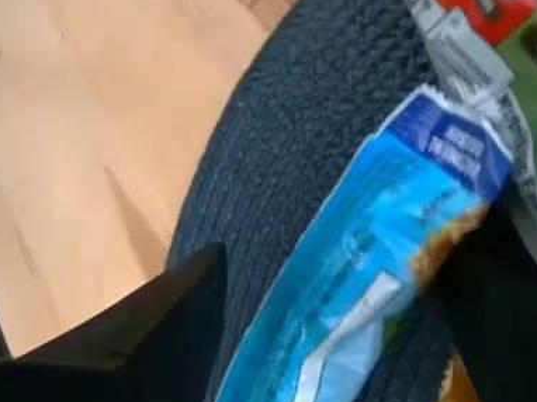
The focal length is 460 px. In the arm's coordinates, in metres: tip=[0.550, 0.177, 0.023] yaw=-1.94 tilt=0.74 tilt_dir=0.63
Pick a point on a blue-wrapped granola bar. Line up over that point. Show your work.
Blue-wrapped granola bar: at (376, 277)
Going straight down, the gripper lands at: (332, 259)
Error right in the image ≈ 0.017 m
Error up in the image ≈ -0.001 m
Image right, in the arm's axes = (cos(yaw), sin(yaw)) = (cos(-1.94), sin(-1.94)) = (-0.361, -0.933)
Image up, in the arm's axes = (-sin(yaw), cos(yaw)) = (0.933, -0.361)
Move = error right * image right + error up * image up = 0.017 * (-0.361, -0.933) + (-0.001) * (0.933, -0.361) = (-0.007, -0.016) m
Goal = tip + move = (0.550, 0.177) + (-0.007, -0.016) = (0.543, 0.161) m
Length of the move = sqrt((-0.007)^2 + (-0.016)^2) = 0.017 m
Lined up to begin with (within 0.02 m)? 0.017 < 0.02, so yes
